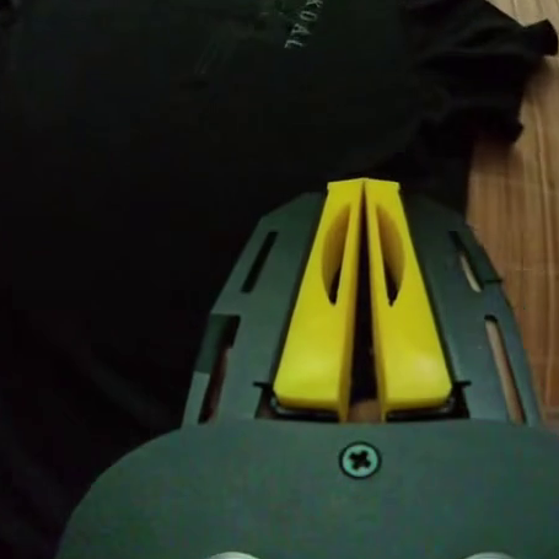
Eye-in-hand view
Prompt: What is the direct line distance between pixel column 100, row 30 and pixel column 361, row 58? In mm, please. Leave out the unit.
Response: 269

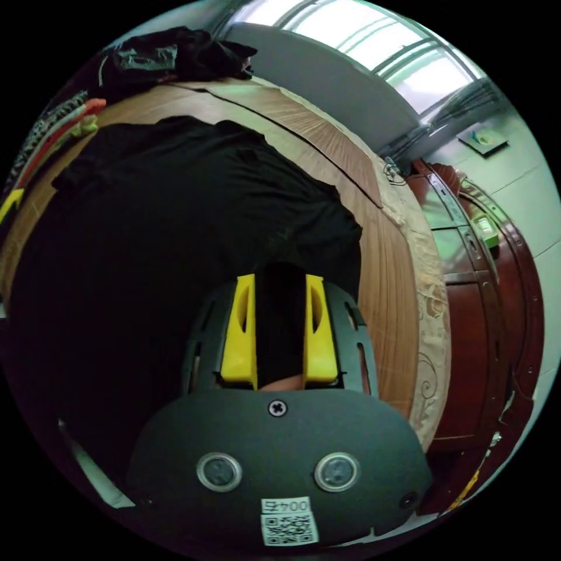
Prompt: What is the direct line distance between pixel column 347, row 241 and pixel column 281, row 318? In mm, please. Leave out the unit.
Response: 210

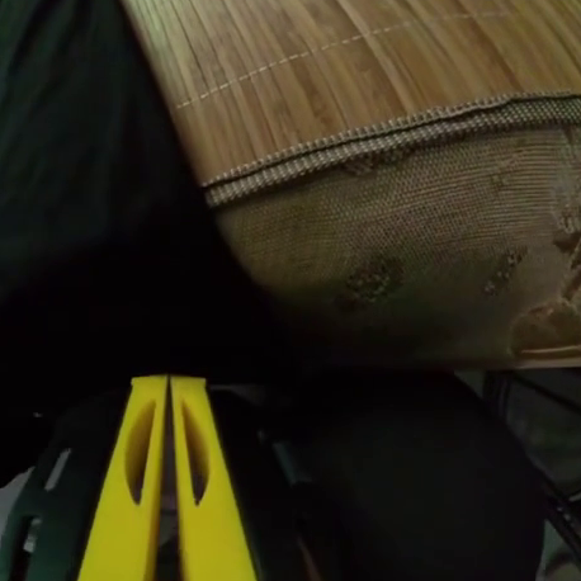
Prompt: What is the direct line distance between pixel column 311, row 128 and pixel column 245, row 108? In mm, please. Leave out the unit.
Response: 26

